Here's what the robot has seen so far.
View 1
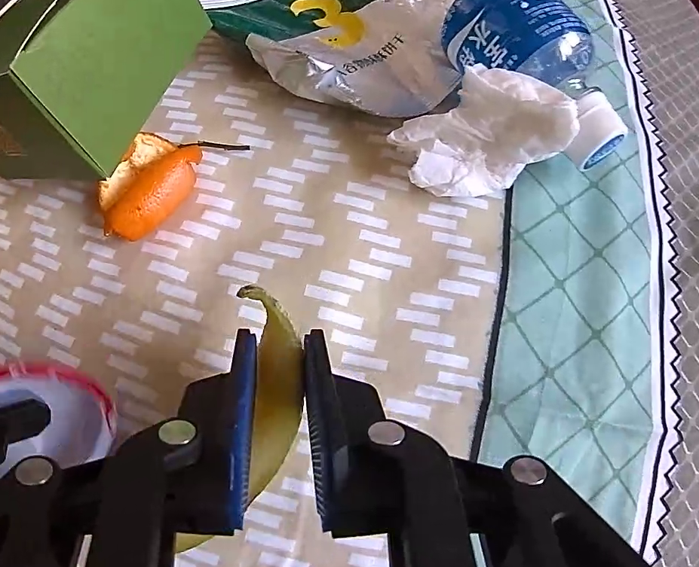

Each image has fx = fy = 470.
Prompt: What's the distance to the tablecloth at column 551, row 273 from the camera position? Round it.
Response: 7 inches.

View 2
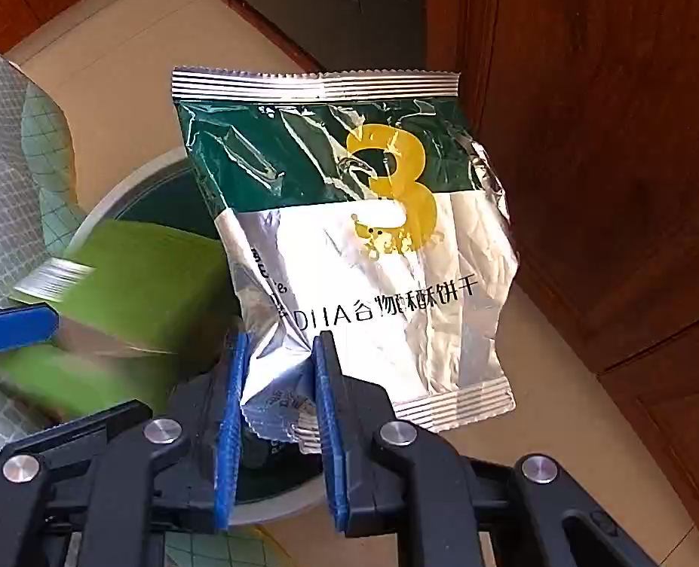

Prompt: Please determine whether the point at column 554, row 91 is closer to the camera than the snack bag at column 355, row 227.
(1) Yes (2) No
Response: (2)

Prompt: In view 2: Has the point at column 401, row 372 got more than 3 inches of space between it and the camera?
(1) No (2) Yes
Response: (2)

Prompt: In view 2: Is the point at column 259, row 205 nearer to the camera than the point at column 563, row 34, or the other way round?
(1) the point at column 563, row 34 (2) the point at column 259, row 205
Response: (2)

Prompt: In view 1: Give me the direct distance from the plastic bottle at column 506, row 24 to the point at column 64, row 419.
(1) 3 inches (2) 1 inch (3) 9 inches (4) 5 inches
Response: (3)

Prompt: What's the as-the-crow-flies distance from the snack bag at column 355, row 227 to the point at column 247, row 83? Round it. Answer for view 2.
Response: 2 inches.

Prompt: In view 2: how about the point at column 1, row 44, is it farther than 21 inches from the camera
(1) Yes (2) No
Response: (1)

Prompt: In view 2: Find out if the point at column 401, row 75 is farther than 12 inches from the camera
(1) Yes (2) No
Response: (2)

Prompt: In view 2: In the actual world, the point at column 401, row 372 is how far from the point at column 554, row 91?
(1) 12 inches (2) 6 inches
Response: (1)

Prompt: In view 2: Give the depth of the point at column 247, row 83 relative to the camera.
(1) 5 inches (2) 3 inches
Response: (1)

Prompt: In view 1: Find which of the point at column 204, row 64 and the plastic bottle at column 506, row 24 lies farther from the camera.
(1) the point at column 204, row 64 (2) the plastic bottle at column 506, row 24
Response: (1)

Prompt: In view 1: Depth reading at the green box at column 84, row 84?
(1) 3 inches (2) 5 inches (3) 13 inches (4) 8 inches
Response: (2)

